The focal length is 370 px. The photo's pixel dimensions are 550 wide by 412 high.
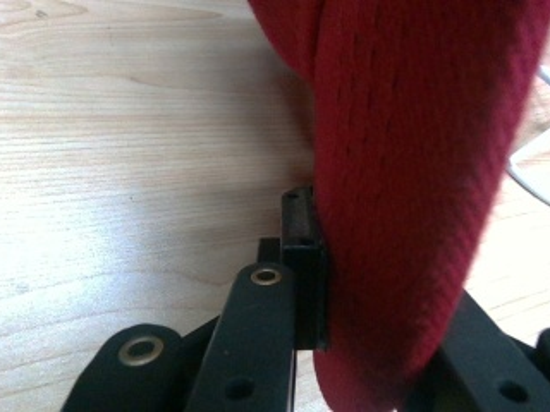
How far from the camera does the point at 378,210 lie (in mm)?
62

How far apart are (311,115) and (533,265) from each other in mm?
138

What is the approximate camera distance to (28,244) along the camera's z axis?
0.14m

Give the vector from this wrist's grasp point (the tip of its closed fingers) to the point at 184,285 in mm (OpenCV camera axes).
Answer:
(-48, 28, 29)

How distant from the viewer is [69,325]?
0.412ft

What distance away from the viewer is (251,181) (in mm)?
169

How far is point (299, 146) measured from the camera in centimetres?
18.5

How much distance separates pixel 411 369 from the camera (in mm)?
65

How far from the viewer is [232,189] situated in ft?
0.54

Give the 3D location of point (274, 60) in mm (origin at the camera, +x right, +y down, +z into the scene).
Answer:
(0, -82, 211)

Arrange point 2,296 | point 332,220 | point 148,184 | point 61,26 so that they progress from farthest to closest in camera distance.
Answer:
1. point 61,26
2. point 148,184
3. point 2,296
4. point 332,220

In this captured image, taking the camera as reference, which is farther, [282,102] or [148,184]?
[282,102]

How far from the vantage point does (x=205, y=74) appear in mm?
194

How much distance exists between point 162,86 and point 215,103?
0.03 meters

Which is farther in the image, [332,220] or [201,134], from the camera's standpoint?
[201,134]

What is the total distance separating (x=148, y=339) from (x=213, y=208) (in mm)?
98

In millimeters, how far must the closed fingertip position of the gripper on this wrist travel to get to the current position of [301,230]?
25

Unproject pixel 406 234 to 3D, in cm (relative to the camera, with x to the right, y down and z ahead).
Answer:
(2.1, 0.4, 5.8)

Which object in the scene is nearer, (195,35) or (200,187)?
(200,187)

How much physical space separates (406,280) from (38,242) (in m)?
0.13

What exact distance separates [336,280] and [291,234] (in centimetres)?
1.5

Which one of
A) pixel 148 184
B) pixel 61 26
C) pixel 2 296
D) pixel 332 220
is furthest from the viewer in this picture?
pixel 61 26

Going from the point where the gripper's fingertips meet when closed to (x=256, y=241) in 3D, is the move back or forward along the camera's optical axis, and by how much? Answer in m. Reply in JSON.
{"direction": "forward", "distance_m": 0.044}

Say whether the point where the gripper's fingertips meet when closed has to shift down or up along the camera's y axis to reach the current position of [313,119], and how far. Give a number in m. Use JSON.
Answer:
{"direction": "up", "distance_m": 0.048}

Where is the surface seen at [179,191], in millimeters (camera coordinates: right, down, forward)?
(-40, -6, 158)

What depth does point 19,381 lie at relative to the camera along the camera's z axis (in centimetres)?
11.5

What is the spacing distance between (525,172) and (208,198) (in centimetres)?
18.7
